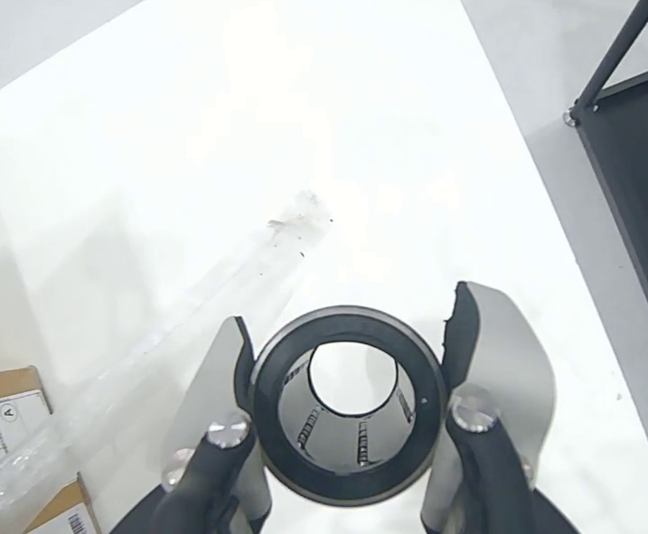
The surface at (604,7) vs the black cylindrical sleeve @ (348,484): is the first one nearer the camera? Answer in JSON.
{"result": false}
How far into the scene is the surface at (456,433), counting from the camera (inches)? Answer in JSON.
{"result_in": 3.1}
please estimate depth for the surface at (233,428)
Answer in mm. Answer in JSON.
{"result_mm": 86}
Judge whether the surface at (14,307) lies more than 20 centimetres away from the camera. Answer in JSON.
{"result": true}
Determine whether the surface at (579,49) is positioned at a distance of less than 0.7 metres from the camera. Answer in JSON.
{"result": false}
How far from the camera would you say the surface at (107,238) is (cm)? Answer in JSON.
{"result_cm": 33.7}
